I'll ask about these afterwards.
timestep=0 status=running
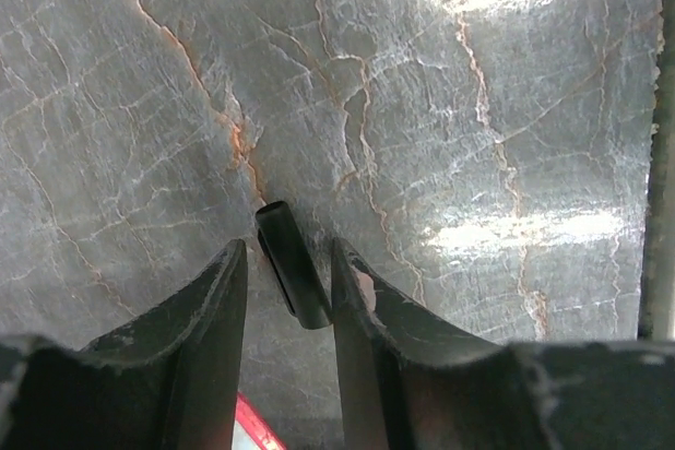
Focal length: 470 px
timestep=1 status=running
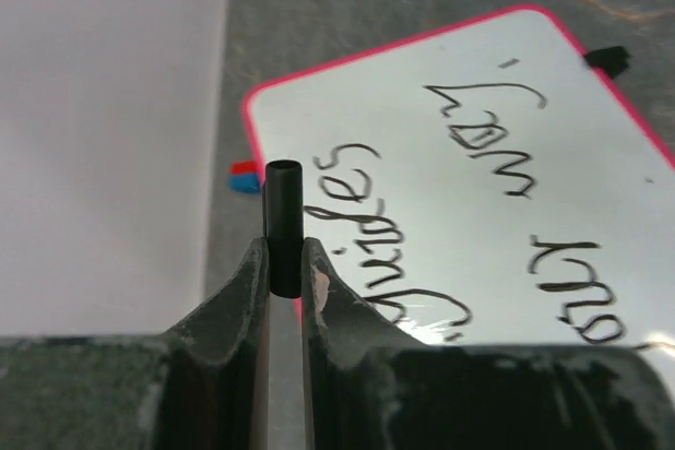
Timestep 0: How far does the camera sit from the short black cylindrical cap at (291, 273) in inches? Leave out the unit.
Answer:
5.8
